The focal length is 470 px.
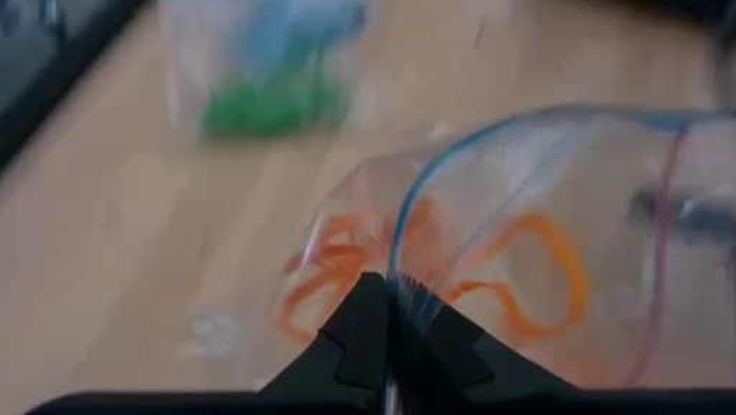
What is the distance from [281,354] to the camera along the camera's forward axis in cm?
29.6

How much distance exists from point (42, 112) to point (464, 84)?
34.8cm

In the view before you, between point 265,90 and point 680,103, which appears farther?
point 680,103

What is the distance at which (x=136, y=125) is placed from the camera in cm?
36.3

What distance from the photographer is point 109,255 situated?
31.1cm

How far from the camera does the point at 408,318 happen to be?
83mm

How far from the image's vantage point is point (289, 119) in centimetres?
37.3

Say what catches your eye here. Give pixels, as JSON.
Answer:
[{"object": "orange bands", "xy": [518, 278]}]

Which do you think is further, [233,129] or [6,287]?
[233,129]

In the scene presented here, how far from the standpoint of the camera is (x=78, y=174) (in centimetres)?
33.7

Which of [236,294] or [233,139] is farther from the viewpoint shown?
[233,139]

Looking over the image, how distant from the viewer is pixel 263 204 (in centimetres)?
34.5

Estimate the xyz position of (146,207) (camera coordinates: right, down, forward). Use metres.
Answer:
(-0.161, 0.000, 0.332)

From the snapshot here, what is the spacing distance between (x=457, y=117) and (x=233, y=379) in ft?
0.895

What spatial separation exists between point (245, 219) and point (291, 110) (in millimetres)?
98

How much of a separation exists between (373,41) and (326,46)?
0.165ft

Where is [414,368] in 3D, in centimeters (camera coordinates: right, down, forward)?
(0.8, 2.8, 8.1)

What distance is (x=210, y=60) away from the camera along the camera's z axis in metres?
0.402
